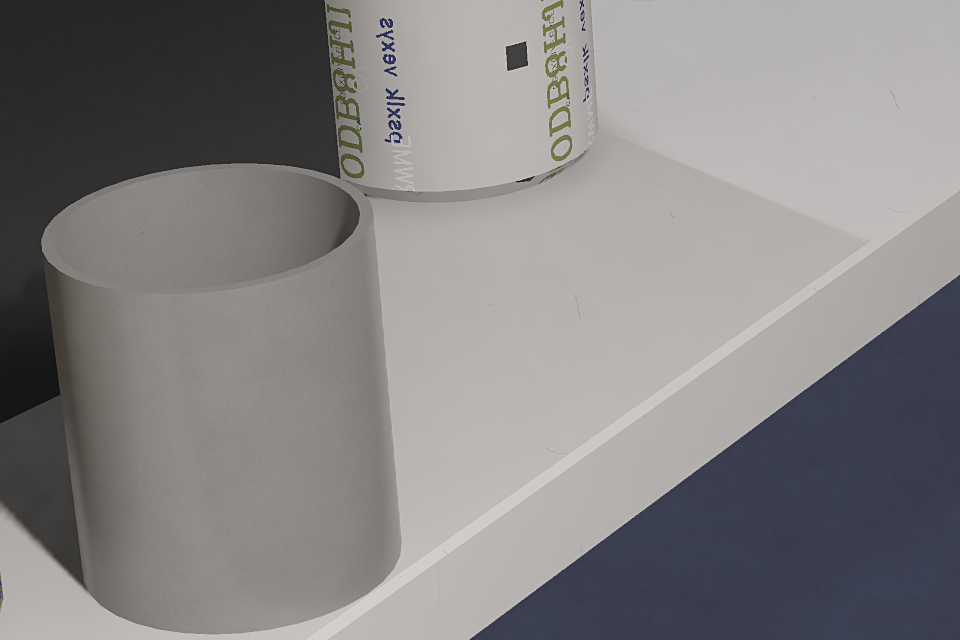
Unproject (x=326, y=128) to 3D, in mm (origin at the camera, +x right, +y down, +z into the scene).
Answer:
(-42, -53, 1043)

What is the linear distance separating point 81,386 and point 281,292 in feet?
0.180

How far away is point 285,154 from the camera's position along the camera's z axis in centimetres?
103.3

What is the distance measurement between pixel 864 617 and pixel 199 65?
4.422 feet

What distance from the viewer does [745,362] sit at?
0.998 meters

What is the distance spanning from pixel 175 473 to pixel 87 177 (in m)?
0.152

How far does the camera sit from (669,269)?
40.88 inches

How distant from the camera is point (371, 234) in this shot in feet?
2.822

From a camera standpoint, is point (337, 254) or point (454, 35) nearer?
point (337, 254)

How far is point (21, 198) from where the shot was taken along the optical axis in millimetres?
964

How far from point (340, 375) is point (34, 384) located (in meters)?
0.155

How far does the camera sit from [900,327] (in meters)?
2.668

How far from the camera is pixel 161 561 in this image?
2.826 feet

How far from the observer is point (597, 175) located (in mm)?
1104

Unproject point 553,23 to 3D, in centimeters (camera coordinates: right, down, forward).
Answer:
(2.1, -8.5, 108.0)

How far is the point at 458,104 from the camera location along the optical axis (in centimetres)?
107.5

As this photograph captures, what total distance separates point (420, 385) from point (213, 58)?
10.5 cm

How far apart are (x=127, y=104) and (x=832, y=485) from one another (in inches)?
59.50

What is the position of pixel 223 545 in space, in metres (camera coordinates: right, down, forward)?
(-0.058, 0.051, 0.856)

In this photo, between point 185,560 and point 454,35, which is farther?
point 454,35
